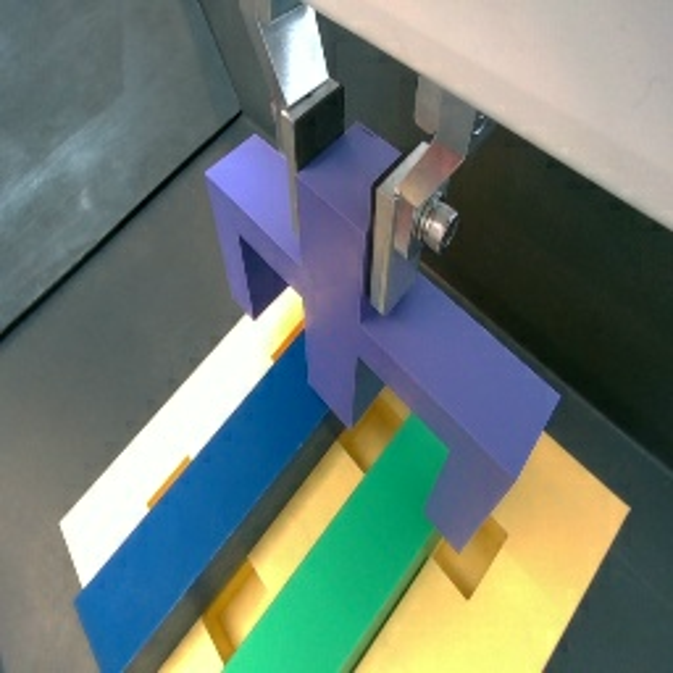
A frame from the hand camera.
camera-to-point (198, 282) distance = 15.3 in
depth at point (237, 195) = 7.0 in
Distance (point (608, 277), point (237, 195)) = 8.3 in
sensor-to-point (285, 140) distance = 5.1 in
